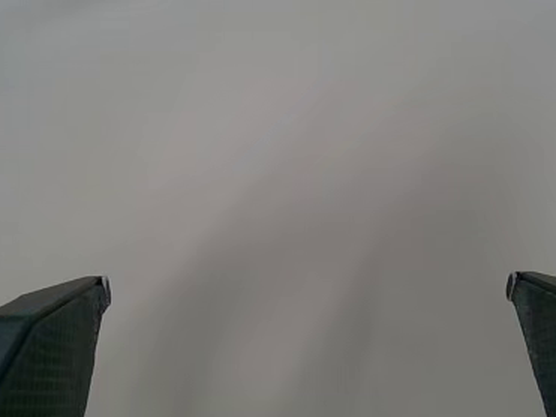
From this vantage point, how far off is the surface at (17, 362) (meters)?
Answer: 0.066 meters
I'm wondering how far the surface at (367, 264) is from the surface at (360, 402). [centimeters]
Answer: 4.2 centimeters
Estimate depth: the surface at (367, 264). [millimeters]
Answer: 169 millimeters
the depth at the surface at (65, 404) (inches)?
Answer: 3.1 inches
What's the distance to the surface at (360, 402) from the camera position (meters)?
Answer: 0.141 meters
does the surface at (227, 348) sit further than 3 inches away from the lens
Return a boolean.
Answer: True
